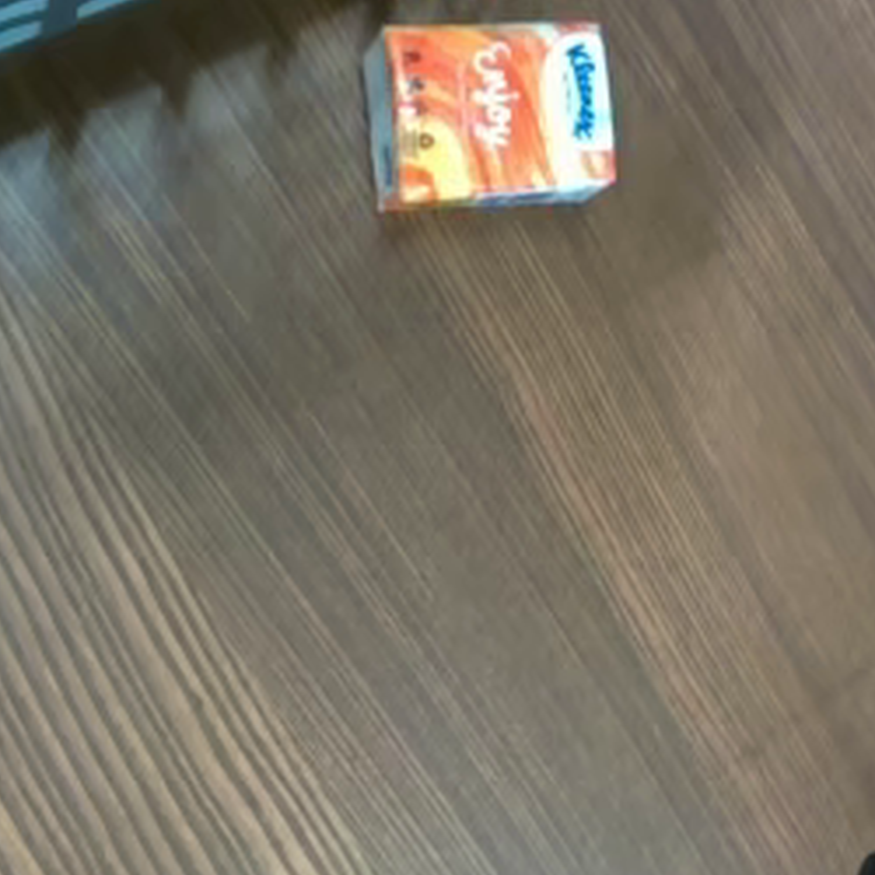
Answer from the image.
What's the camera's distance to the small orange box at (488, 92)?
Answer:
0.345 m.
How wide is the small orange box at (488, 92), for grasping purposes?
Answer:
0.053 m.
